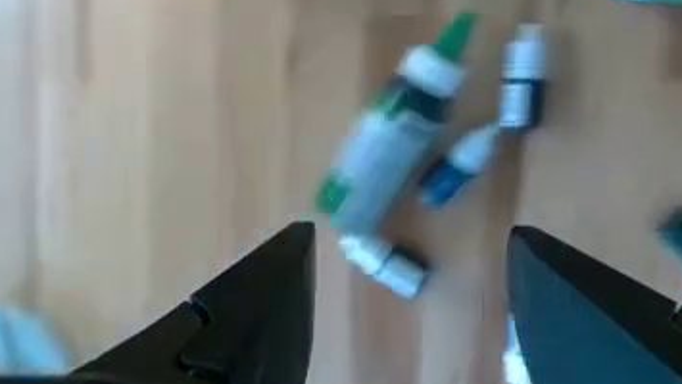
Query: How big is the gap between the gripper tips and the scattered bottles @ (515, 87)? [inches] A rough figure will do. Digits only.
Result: 8
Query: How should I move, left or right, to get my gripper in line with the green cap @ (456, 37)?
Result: right
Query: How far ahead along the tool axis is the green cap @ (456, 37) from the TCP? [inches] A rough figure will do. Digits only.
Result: 8
